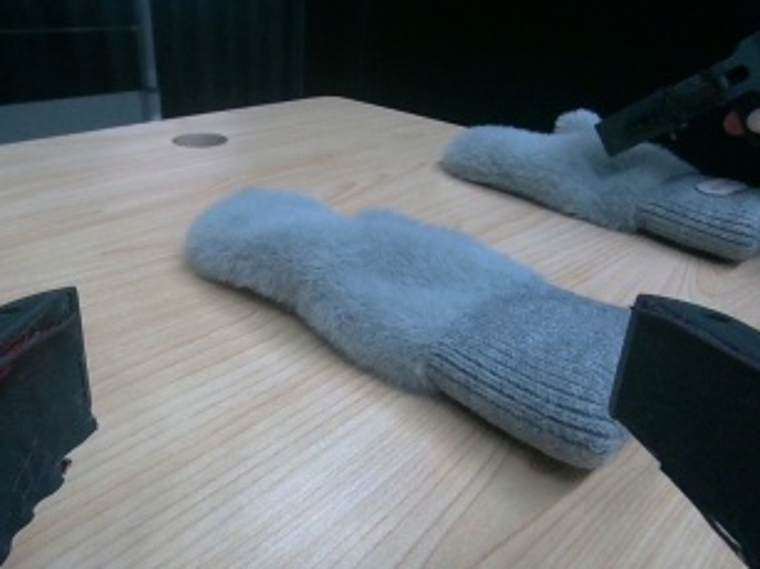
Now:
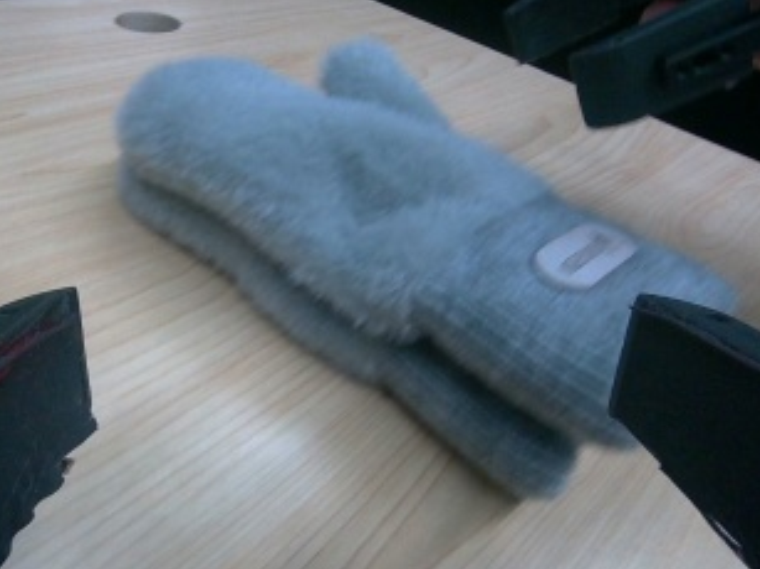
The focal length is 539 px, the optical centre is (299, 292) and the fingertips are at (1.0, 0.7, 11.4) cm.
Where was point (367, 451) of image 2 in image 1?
[428, 449]
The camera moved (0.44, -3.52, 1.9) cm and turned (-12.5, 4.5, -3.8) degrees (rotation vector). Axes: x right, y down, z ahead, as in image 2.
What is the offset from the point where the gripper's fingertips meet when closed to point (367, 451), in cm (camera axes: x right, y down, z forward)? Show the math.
Match in image 1: (428, 449)
Lens distortion: small
With the camera's turn undone = (428, 449) rotated by (12.5, -4.5, 3.8) degrees = (373, 332)
Parallax in y = 332 - 451 = -119 px
Pixels from centre = 332 - 292 = 40 px
Depth = (focal length * move down - pixels from centre * move ahead) / parallax = (539 * (-3.52) - 40 * 1.9) / (-119) = (-1897.28 - 76) / (-119) = -1973.28 / (-119) = 16.6 cm
Right of the camera = (x - centre x) * depth / focal length = (367 - 299) * 16.6 / 539 = 2.1 cm
Down from the camera = (y - centre y) * depth / focal length = (451 - 292) * 16.6 / 539 = 4.9 cm
From the fingertips = (right, down, depth) - fingertips = (2.1, 4.9, 16.6) - (1.0, 0.7, 11.4) = (1.1, 4.2, 5.2) cm
Would the fingertips close on that exact spot? no
